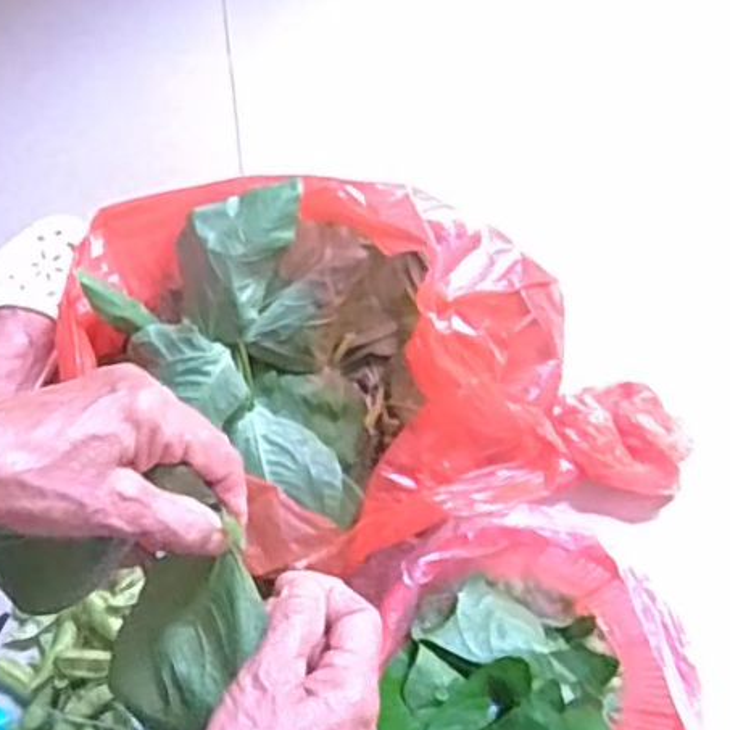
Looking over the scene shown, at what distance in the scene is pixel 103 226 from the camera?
62.7 centimetres

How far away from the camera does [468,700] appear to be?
56.6 centimetres

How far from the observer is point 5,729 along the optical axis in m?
0.60

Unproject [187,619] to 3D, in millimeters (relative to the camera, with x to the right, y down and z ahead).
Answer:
(-73, 104, 386)

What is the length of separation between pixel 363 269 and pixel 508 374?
11.3 cm

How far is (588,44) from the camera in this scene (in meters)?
0.87

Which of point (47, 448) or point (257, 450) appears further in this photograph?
point (257, 450)

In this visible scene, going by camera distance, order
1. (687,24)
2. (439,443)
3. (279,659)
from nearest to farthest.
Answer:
1. (279,659)
2. (439,443)
3. (687,24)

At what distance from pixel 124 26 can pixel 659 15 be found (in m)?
0.45

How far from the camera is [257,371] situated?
2.111ft

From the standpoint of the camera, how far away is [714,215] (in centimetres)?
88.9

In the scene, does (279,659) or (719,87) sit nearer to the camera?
(279,659)

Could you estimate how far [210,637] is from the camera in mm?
381

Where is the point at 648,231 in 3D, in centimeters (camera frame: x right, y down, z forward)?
(24.5, -11.4, 89.0)

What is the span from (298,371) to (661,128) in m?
0.44

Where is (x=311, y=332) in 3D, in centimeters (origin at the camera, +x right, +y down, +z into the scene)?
(-3.5, -2.0, 62.7)

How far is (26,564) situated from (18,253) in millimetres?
340

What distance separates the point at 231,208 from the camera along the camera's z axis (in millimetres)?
599

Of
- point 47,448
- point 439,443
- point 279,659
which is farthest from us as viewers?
point 439,443

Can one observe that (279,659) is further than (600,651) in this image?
No

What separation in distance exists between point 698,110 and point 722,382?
0.24 meters

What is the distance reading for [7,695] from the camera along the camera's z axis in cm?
62.0

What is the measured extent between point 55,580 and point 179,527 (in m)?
0.09
